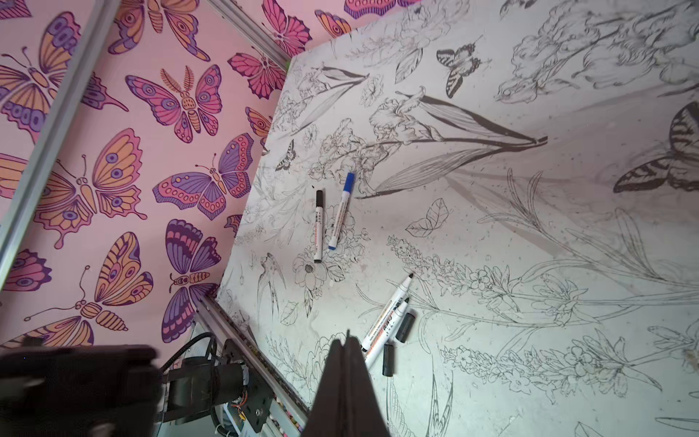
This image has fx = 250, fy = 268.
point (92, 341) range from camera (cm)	57.1
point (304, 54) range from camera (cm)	70.3
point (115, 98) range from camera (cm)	53.8
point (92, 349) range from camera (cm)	13.1
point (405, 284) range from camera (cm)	33.7
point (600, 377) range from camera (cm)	21.5
